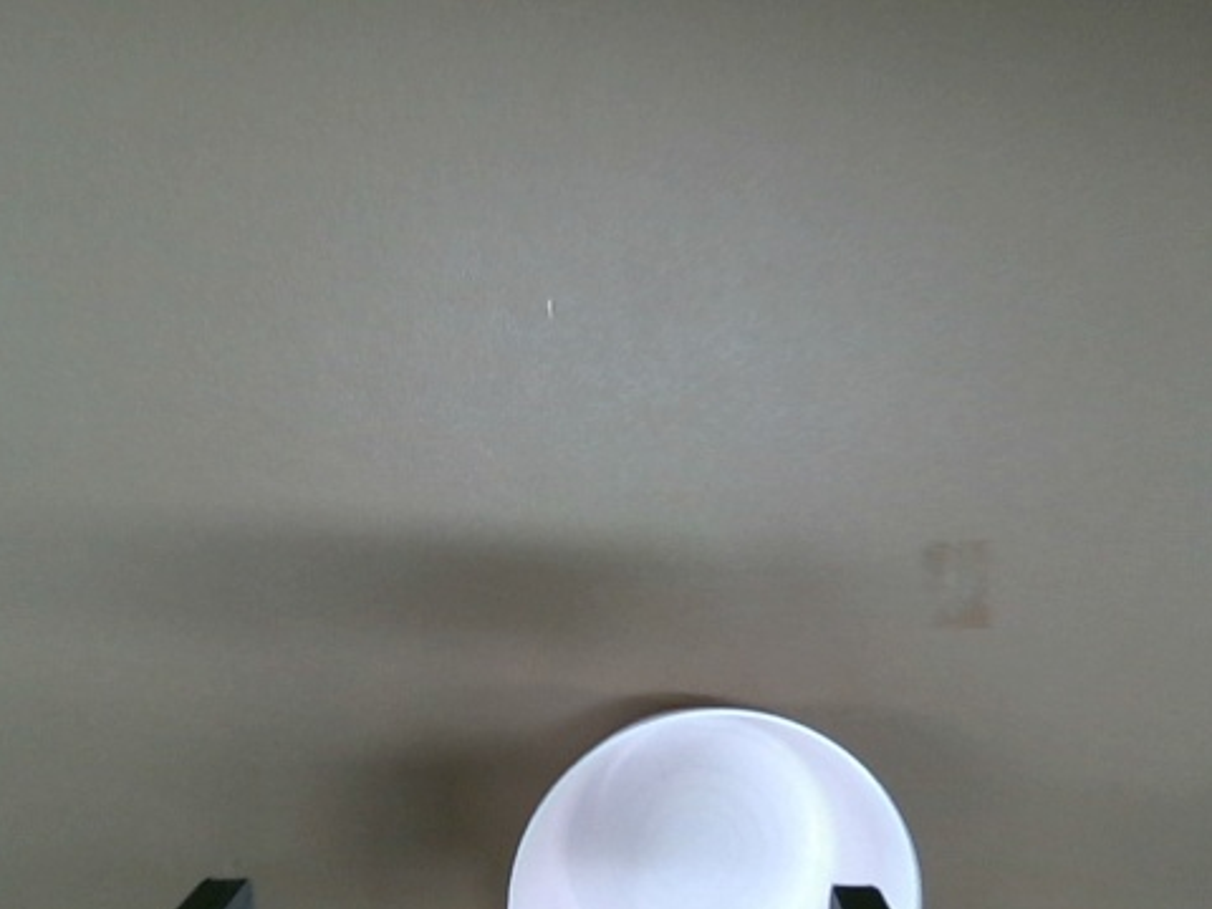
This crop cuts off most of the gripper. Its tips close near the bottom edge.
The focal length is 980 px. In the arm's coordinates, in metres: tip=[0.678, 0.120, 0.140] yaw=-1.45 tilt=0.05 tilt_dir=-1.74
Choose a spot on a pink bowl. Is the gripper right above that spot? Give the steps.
Pink bowl: pixel (713, 905)
Spot straight below the gripper: (554, 679)
Error right in the picture ~ 0.050 m
Error up in the picture ~ -0.077 m
Picture right, in the arm's axes = (cos(yaw), sin(yaw)) = (cos(-1.45), sin(-1.45)) = (0.121, -0.993)
Picture up, in the arm's axes = (-sin(yaw), cos(yaw)) = (0.993, 0.121)
Move = error right * picture right + error up * picture up = 0.050 * (0.121, -0.993) + (-0.077) * (0.993, 0.121) = (-0.070, -0.059) m
Target = tip + move = (0.678, 0.120) + (-0.070, -0.059) = (0.608, 0.061) m
Distance to move = sqrt((-0.070)**2 + (-0.059)**2) = 0.092 m
Lined up (within 0.02 m)? 0.092 >= 0.02, so no
